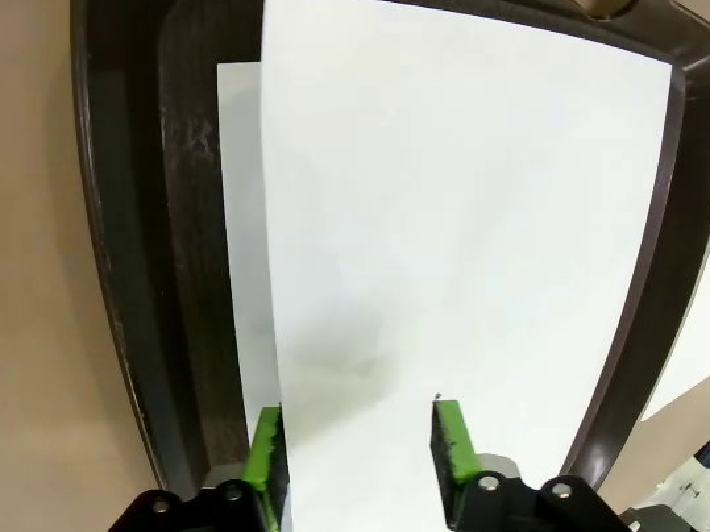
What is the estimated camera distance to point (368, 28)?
0.419 feet

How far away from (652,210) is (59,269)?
274mm

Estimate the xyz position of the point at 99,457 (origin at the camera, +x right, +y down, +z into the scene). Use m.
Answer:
(-0.098, 0.074, 0.155)

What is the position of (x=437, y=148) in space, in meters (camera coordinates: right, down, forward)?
(0.028, -0.040, 0.155)

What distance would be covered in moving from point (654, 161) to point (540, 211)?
88 millimetres

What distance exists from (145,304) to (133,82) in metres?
0.062

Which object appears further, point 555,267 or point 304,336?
point 555,267

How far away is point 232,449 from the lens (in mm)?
173

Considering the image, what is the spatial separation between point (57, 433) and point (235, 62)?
142mm

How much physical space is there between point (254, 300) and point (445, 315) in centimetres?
7.9

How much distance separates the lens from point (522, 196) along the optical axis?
18.0 cm

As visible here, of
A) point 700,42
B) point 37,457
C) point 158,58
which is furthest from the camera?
point 700,42

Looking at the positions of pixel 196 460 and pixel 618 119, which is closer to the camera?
pixel 196 460

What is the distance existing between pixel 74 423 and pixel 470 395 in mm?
174

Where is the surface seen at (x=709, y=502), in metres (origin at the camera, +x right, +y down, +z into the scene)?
(0.725, 0.467, 0.682)

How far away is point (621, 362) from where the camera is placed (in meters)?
0.275

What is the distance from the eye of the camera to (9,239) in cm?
11.2

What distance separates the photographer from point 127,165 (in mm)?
110

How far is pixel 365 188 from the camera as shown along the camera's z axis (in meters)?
0.150

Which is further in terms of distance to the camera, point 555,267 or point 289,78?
point 555,267

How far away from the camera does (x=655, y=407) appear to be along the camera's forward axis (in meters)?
0.371

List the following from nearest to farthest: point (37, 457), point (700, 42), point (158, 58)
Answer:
1. point (158, 58)
2. point (37, 457)
3. point (700, 42)

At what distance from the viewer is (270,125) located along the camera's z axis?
12.9cm
